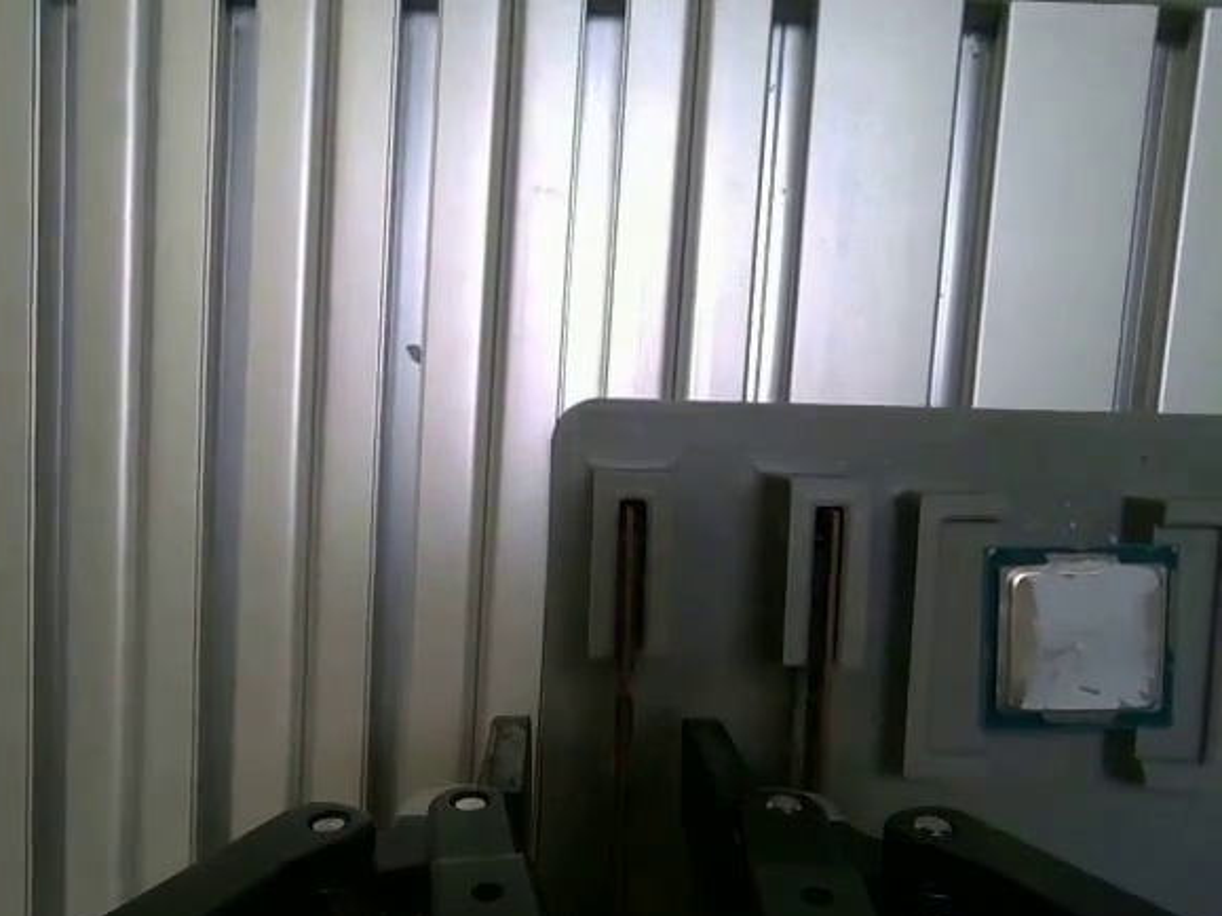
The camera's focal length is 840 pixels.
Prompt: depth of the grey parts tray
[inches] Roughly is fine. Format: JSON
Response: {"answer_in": 7}

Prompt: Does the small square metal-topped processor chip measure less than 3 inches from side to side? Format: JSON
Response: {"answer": true}

